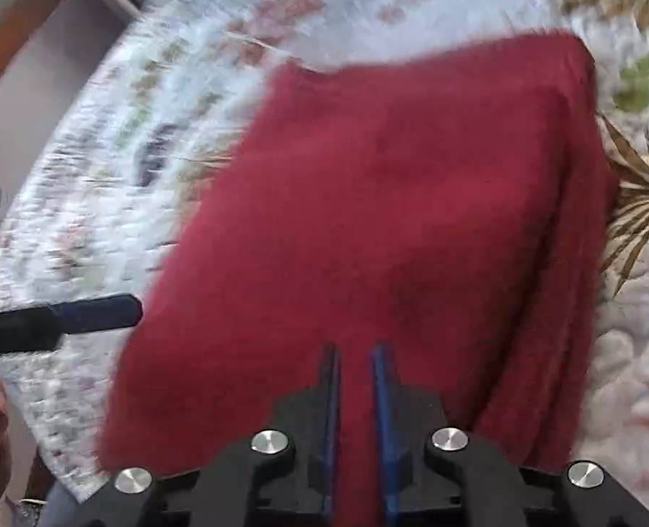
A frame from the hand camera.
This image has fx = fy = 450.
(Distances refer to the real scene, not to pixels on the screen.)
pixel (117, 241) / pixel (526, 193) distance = 0.377 metres
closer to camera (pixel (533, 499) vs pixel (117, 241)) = Pixel (533, 499)
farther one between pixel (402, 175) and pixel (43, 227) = Pixel (43, 227)
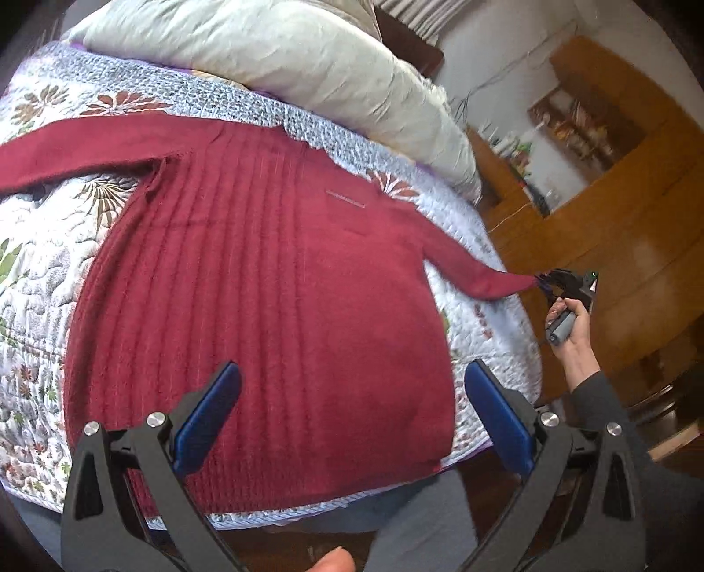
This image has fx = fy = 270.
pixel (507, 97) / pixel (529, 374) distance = 2.536 metres
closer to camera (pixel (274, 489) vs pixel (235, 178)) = Pixel (274, 489)
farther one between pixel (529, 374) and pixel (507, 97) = Pixel (507, 97)
